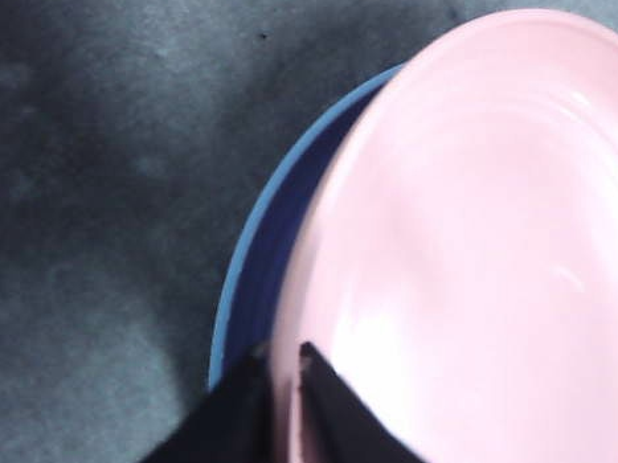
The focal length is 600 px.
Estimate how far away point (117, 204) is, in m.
0.173
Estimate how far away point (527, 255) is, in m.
0.182
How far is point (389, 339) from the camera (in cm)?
14.0
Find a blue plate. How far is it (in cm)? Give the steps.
Position in the image: (262, 258)
Opposite edges: (209, 374), (349, 92)
Apparent span = √((349 - 209)² + (374 - 92)²) = 315 px
True span ≈ 9.5 cm
Depth = focal length · true span / apparent span = 600 · 9.5 / 315 = 18.1 cm
